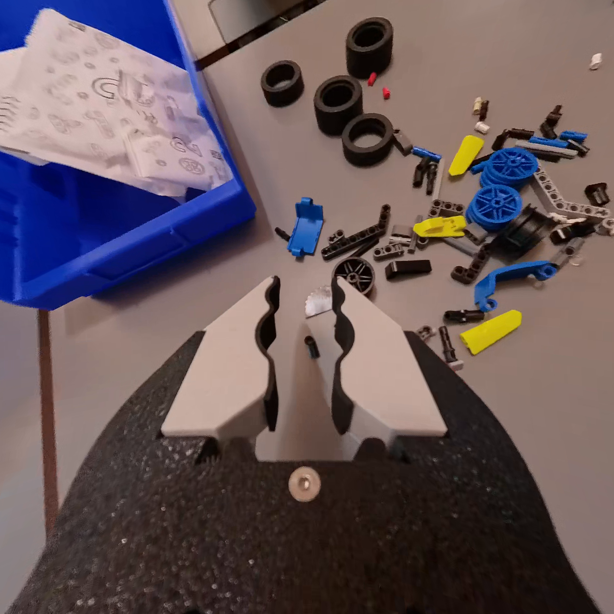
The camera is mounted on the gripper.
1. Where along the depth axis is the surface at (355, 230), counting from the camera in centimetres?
21.4 centimetres
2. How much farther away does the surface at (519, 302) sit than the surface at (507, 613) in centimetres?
13.8 centimetres
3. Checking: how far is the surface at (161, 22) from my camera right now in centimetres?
28.9 centimetres
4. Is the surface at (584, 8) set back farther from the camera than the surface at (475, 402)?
yes
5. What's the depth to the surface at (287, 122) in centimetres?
25.9 centimetres
